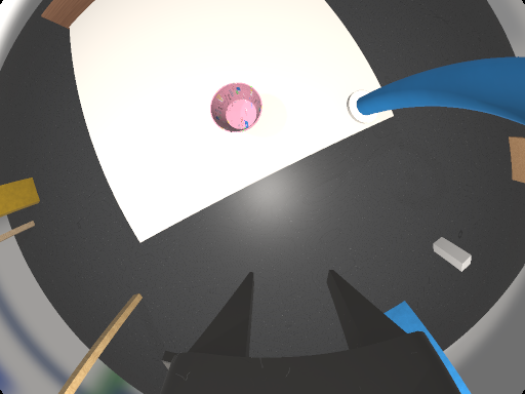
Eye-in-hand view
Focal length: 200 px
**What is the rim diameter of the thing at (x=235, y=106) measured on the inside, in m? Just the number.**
0.105

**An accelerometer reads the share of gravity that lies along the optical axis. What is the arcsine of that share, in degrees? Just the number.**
77

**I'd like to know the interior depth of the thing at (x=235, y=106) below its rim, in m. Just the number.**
0.085

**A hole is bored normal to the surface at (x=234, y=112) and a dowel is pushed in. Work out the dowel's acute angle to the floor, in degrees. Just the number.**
90

